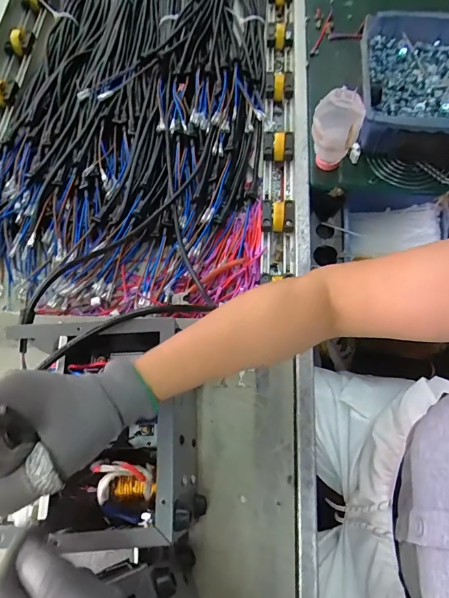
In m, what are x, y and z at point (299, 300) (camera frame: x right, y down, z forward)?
(0.067, 0.001, 0.348)

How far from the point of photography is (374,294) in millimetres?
320

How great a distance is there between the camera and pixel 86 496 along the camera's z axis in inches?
14.66

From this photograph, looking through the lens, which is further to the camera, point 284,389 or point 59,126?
point 59,126

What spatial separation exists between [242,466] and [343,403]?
208 millimetres

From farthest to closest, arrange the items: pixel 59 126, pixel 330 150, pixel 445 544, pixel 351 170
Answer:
pixel 59 126 > pixel 351 170 > pixel 330 150 > pixel 445 544

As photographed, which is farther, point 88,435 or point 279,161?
point 279,161

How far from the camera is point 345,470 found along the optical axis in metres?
0.560

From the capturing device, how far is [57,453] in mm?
248

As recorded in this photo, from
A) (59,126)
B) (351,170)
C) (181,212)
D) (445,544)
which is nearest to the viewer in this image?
(445,544)

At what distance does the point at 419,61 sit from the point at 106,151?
561 millimetres

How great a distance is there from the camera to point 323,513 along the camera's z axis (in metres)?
0.643

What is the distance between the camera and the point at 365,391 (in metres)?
0.618

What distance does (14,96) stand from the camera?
823 millimetres

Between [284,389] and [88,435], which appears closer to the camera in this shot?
[88,435]

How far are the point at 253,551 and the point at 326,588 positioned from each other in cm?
18.1

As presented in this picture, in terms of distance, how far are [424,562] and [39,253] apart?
68.1cm

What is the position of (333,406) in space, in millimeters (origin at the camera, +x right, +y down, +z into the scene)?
(171, 169, 609)

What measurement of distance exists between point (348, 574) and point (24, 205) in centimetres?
76.8

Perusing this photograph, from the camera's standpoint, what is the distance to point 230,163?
2.359 feet

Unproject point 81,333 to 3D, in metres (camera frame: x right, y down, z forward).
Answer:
(-0.146, 0.036, 0.407)

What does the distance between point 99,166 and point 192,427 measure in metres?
0.492

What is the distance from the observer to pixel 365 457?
51.6 cm
